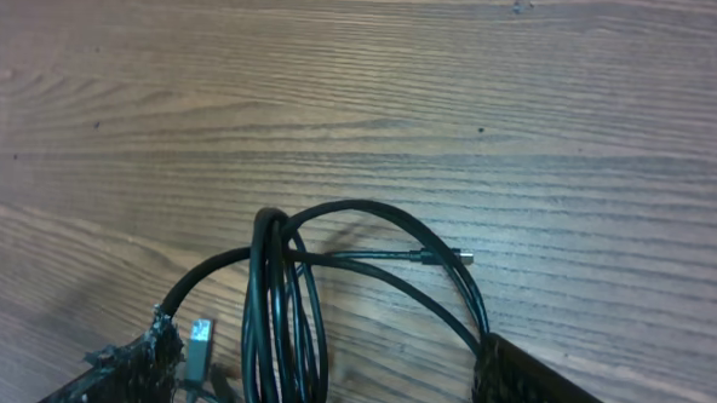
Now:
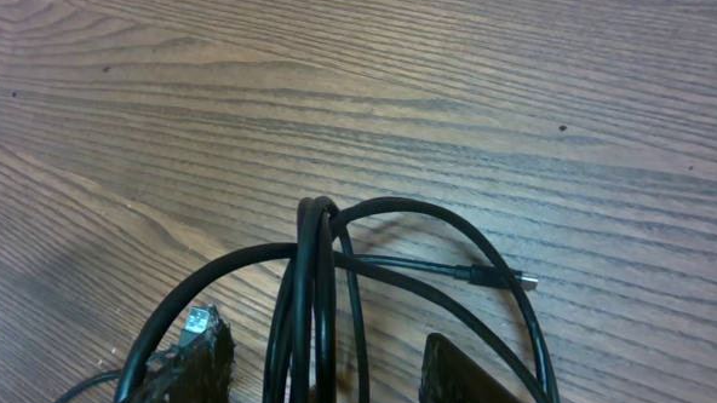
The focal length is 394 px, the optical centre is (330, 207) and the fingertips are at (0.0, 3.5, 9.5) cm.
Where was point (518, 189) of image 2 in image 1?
[452, 183]
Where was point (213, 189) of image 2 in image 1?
[202, 216]
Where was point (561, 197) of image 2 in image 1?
[486, 185]
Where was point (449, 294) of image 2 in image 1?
[398, 273]
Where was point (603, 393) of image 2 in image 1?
[536, 336]
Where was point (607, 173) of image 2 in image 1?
[519, 161]
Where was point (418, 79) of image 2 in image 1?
[362, 104]
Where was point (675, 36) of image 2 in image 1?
[556, 49]
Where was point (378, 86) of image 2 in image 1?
[331, 114]
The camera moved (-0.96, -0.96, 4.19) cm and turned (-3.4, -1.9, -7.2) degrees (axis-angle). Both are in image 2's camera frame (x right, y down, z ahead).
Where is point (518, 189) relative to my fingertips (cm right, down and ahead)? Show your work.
Same point in image 1: (452, 183)
Lens distortion: small
Corrected for the turn = (452, 183) rotated by (3.4, 1.9, 7.2) degrees = (471, 176)
Disparity in x = 471 - 518 = -47 px
Pixels from centre = 471 - 330 = 141 px
Depth = (focal length * move right - pixels from centre * move ahead) / disparity = (394 * (-0.96) - 141 * 4.19) / (-47) = (-378.24 - 590.79) / (-47) = -969.03 / (-47) = 20.6 cm
Right of the camera = (x - centre x) * depth / focal length = (518 - 330) * 20.6 / 394 = 9.8 cm
Down from the camera = (y - centre y) * depth / focal length = (189 - 207) * 20.6 / 394 = -0.9 cm
Offset = (right, down, depth) - fingertips = (9.8, -0.9, 20.6) - (0.0, 3.5, 9.5) = (9.8, -4.4, 11.1) cm
Would the fingertips close on that exact spot? no
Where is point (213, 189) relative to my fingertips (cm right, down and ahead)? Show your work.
Same point in image 1: (202, 216)
Lens distortion: small
Corrected for the turn = (202, 216) rotated by (3.4, 1.9, 7.2) degrees = (217, 178)
Disparity in y = 178 - 189 = -11 px
Pixels from centre = 178 - 207 = -29 px
Depth = (focal length * move down - pixels from centre * move ahead) / disparity = (394 * (-0.96) - (-29) * 4.19) / (-11) = (-378.24 - (-121.51)) / (-11) = -256.73 / (-11) = 23.3 cm
Right of the camera = (x - centre x) * depth / focal length = (213 - 330) * 23.3 / 394 = -6.9 cm
Down from the camera = (y - centre y) * depth / focal length = (189 - 207) * 23.3 / 394 = -1.1 cm
Offset = (right, down, depth) - fingertips = (-6.9, -1.1, 23.3) - (0.0, 3.5, 9.5) = (-6.9, -4.6, 13.8) cm
Would the fingertips close on that exact spot? no
